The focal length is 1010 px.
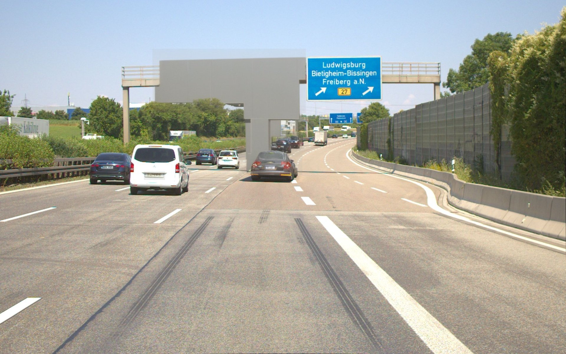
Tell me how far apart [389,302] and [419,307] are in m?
0.46

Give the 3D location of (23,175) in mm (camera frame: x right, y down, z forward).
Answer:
(-10486, 66, 41105)

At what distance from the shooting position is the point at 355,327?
933cm

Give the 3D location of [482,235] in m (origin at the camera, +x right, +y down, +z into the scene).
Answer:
(4.04, 1.24, 20.29)

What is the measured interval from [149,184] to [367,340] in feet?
89.5

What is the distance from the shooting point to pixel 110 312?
972 centimetres

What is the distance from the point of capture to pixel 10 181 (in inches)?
1601

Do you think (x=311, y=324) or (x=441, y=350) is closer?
(x=441, y=350)

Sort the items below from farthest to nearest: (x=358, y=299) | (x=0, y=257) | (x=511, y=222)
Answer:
(x=511, y=222) → (x=0, y=257) → (x=358, y=299)

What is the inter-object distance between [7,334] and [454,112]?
6342 cm

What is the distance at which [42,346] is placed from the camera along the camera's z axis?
320 inches

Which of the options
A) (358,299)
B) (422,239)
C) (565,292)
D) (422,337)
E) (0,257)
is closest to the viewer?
(422,337)

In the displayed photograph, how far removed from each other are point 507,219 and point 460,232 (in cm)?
408

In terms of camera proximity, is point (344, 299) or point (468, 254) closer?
point (344, 299)

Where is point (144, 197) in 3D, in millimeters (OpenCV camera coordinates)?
(-4596, 804, 33938)

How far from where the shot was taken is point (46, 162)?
45.2m

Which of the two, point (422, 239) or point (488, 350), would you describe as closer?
point (488, 350)

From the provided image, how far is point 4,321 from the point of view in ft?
30.3

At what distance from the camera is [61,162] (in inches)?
1949

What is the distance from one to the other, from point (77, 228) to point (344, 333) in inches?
521

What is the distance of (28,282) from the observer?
40.0 feet

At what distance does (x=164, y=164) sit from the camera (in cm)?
3533

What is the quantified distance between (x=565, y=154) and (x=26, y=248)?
1504 cm
